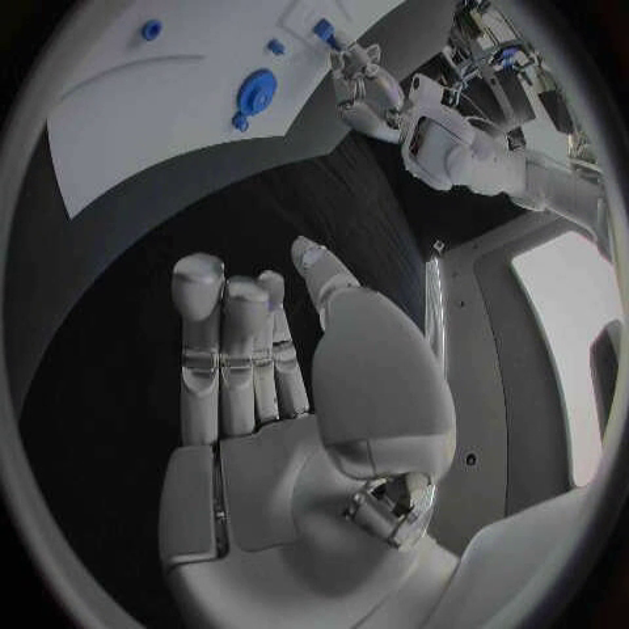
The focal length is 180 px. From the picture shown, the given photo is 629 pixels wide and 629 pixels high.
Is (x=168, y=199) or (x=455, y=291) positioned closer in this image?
(x=168, y=199)

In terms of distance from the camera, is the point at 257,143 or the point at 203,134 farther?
the point at 257,143

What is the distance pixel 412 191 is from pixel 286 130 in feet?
8.560

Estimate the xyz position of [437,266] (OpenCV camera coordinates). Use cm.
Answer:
(192.3, -57.6, 221.8)

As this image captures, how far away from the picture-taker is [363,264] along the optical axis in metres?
1.196

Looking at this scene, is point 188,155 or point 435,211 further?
point 435,211

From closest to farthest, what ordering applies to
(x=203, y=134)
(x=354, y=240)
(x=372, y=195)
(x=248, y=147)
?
(x=203, y=134) → (x=248, y=147) → (x=354, y=240) → (x=372, y=195)

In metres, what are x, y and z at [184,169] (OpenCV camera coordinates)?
(-0.184, -0.171, 0.187)

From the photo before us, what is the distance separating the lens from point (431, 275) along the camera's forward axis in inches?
87.46

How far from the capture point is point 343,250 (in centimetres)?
106.2

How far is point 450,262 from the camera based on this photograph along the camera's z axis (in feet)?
6.614

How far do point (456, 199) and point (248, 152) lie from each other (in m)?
2.747

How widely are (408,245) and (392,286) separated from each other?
973 mm

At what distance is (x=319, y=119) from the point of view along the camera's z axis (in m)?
0.351

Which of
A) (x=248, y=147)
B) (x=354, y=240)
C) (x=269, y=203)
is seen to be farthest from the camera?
(x=354, y=240)

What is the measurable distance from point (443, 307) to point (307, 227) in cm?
184.4

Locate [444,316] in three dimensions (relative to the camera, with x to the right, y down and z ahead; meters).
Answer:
(1.535, 0.020, 1.655)

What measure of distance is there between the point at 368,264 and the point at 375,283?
127 mm

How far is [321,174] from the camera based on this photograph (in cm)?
106.0

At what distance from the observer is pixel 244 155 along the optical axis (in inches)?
11.03

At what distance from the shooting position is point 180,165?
17.5cm

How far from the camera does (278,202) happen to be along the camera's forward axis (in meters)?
0.781

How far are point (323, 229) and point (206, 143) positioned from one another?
0.836 metres
